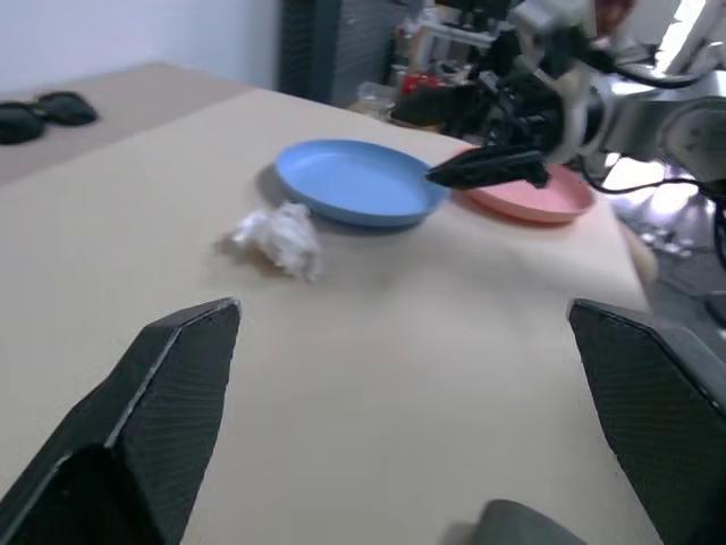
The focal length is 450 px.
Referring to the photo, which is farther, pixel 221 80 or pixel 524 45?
pixel 221 80

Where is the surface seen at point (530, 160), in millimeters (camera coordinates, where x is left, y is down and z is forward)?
(-119, -83, 320)

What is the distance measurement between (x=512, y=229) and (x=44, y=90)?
640 mm

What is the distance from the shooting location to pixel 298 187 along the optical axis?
0.46 m

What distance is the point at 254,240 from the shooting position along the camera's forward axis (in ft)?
1.15

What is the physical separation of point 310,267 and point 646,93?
0.921ft

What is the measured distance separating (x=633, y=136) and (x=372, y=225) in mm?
224

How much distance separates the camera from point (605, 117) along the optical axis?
32.6cm

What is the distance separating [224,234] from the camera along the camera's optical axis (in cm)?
38.5

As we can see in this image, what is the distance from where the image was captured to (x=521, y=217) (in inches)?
20.07

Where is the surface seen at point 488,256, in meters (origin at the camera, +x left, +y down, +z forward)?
(-0.121, -0.020, 0.437)

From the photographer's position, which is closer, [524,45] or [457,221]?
[524,45]

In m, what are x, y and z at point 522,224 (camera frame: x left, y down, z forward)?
(-0.181, -0.060, 0.511)

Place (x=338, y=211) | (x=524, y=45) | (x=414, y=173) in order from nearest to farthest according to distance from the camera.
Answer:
(x=524, y=45) < (x=338, y=211) < (x=414, y=173)

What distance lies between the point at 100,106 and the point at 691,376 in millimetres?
699

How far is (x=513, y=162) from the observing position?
1.053 ft

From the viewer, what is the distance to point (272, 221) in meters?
0.35

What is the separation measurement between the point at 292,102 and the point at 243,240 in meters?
0.47

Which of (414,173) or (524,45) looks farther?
(414,173)

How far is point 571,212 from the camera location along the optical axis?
1.671 feet

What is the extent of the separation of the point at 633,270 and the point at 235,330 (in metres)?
0.49

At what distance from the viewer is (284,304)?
32.7 cm

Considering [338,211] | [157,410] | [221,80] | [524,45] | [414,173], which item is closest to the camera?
[157,410]
